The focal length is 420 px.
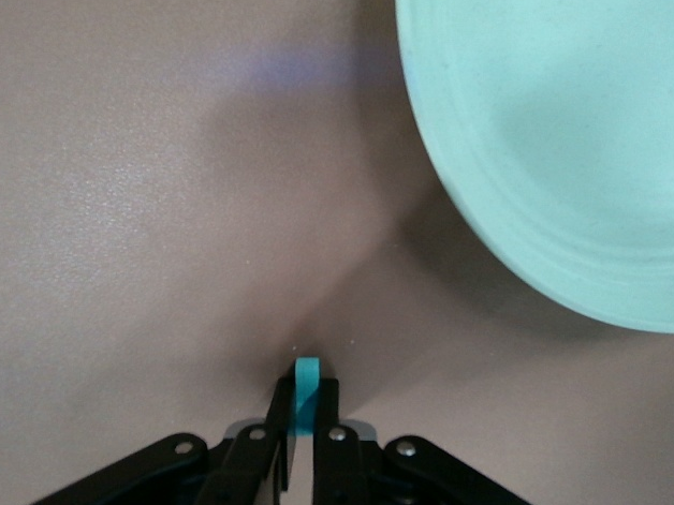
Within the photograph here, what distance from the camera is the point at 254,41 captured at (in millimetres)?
125

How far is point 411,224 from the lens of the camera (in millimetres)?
143

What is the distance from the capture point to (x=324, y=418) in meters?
0.129

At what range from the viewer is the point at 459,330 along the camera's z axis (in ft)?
0.507

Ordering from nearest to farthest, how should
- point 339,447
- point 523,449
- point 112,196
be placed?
point 339,447 → point 112,196 → point 523,449

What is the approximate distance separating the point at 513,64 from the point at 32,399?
20.1 centimetres

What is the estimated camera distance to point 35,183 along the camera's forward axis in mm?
132

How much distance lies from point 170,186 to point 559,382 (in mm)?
163

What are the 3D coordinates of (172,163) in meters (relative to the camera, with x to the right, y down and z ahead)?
(-0.053, -0.029, 0.133)

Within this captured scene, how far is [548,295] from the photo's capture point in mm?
121

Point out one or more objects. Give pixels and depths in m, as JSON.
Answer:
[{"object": "green plate", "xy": [550, 133], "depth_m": 0.132}]

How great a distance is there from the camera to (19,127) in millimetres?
127

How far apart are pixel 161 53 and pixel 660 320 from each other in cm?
17.7

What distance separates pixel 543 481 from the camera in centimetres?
17.6

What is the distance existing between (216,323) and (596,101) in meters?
0.146

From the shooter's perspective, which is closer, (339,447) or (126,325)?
(339,447)

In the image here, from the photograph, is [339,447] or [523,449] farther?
[523,449]

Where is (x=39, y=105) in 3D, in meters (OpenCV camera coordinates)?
(-0.091, -0.045, 0.126)
